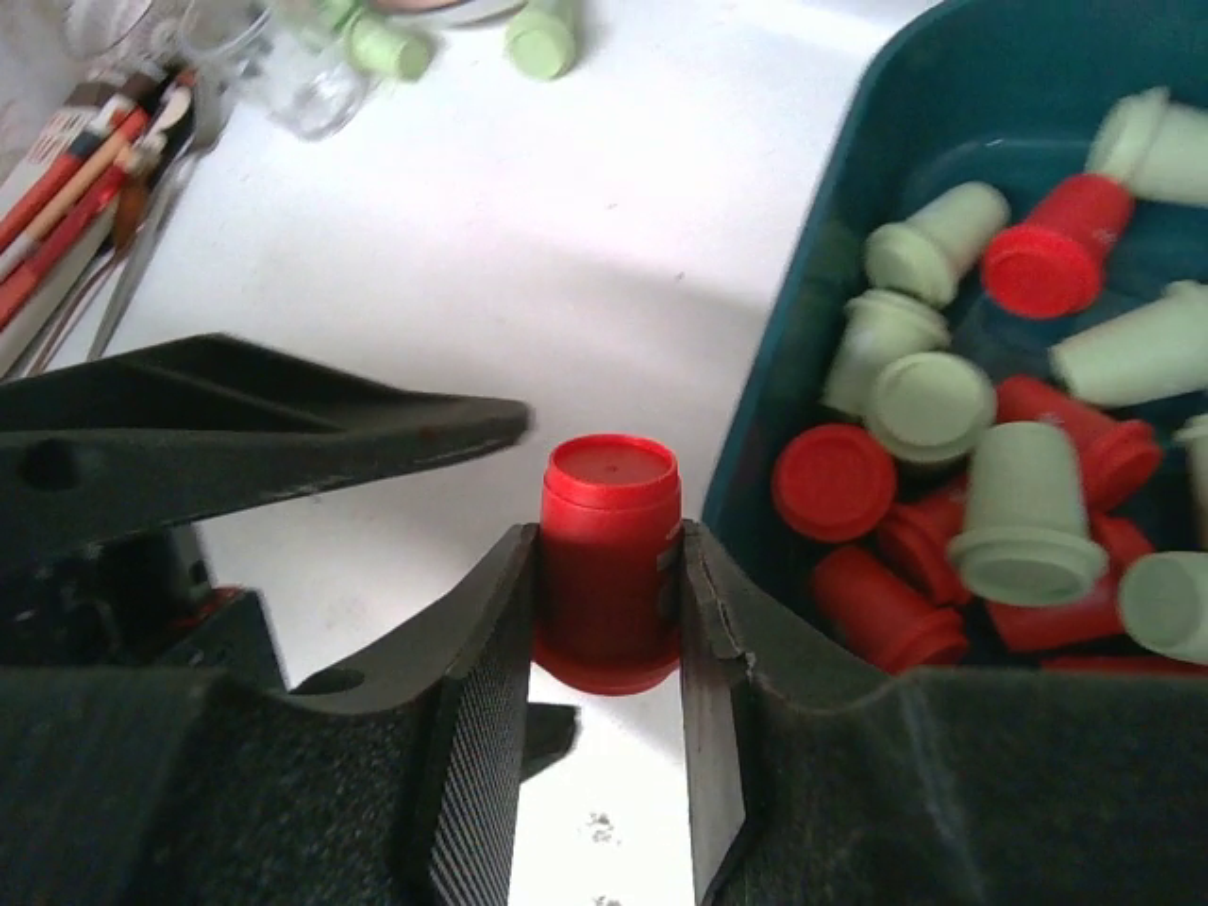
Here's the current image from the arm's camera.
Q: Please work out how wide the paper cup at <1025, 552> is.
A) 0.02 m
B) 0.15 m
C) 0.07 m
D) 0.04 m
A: D) 0.04 m
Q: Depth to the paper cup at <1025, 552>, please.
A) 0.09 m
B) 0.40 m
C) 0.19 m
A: C) 0.19 m
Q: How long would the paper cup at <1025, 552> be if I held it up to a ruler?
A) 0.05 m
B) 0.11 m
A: A) 0.05 m
